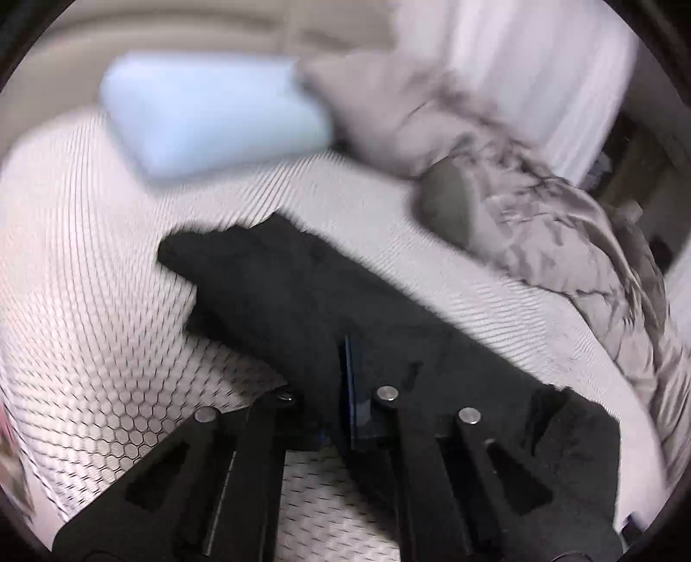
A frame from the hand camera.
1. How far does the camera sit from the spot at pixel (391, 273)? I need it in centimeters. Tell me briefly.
28.4 centimetres from the camera.
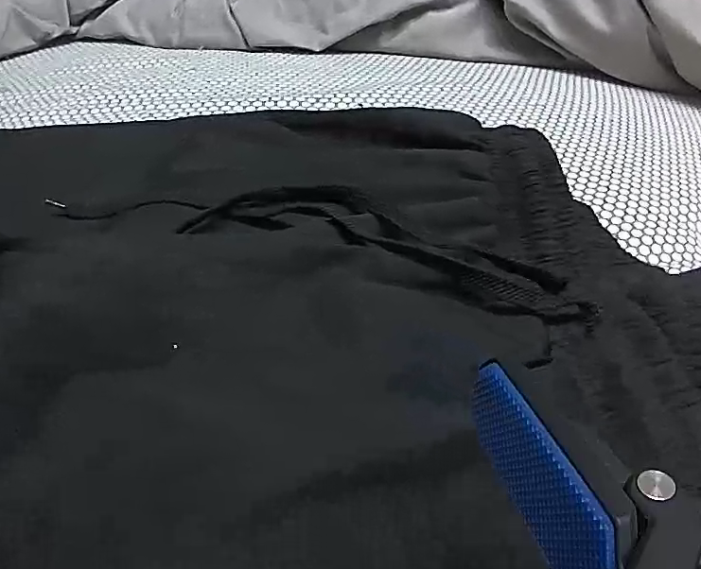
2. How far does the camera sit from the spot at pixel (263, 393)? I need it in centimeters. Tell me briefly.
17.8 centimetres from the camera.
